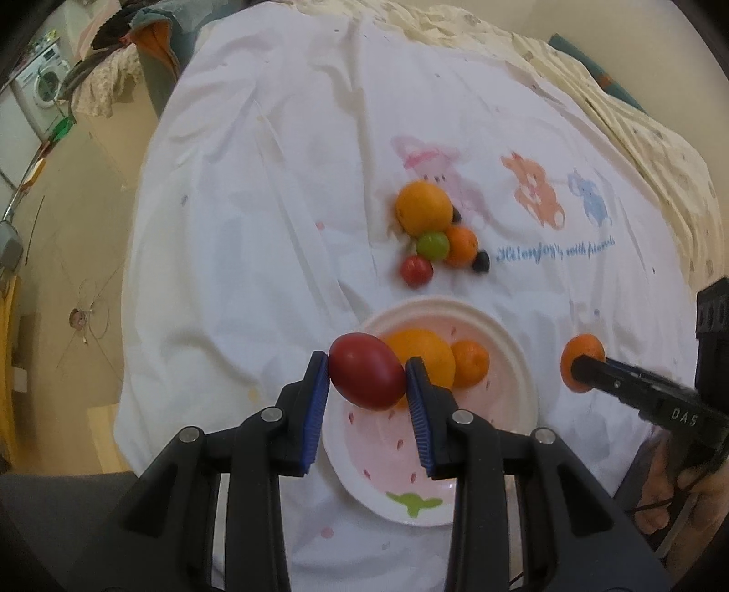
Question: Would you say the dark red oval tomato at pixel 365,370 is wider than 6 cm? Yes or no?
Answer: No

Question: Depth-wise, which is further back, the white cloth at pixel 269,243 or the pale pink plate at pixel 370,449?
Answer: The white cloth

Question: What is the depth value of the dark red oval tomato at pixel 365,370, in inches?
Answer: 4.2 in

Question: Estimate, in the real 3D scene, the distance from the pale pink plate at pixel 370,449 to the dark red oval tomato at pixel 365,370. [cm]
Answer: 13.2 cm

